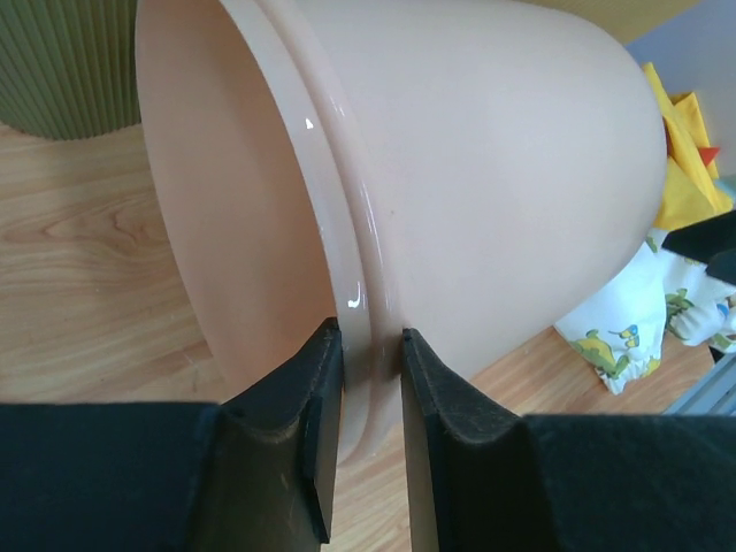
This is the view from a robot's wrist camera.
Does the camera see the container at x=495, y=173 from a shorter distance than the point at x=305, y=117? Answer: No.
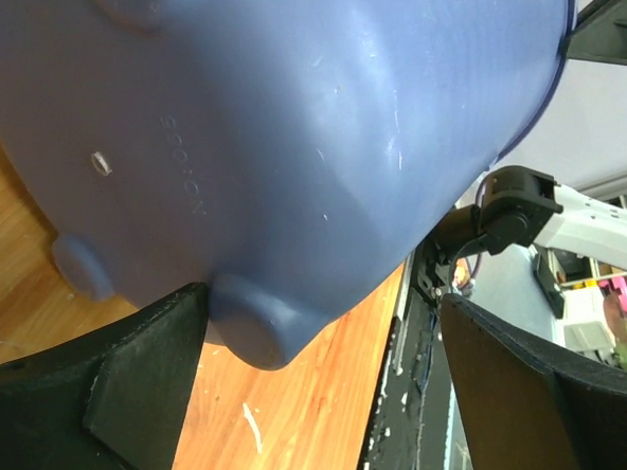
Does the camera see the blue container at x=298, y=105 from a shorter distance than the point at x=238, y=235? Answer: Yes.
